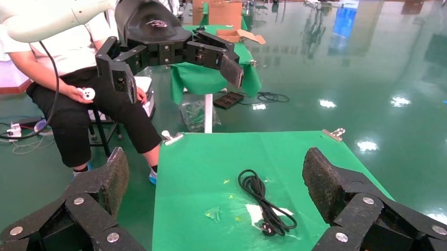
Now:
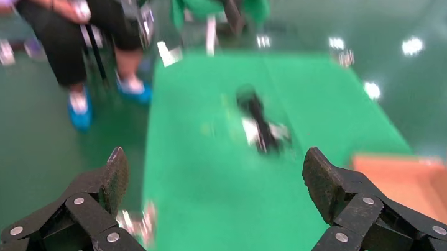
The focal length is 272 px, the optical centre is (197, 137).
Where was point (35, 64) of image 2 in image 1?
[42, 143]
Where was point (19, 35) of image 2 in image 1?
[29, 115]
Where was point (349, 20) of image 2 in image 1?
[335, 86]
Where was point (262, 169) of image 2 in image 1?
[268, 249]
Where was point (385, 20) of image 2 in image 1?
[368, 84]
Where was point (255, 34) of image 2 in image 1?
[249, 102]
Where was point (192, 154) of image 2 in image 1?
[196, 236]
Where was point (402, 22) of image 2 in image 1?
[384, 85]
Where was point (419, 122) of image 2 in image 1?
[420, 180]
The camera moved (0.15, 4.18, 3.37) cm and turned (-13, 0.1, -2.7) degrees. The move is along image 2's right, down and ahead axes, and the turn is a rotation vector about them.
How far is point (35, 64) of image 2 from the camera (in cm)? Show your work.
In image 1: (42, 143)
Lens distortion: small
With the camera's turn undone = (42, 143) rotated by (13, -0.1, 2.7) degrees = (39, 73)
Parallax in y = 73 - 64 = 9 px, too small to triangulate
Depth by eye ≈ 200.3 cm
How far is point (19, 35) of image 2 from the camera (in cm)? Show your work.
In image 1: (29, 115)
Lens distortion: small
With the camera's turn undone = (29, 115) rotated by (13, -0.1, 2.7) degrees = (23, 42)
Parallax in y = 42 - 35 = 7 px, too small to triangulate
Depth by eye ≈ 226.9 cm
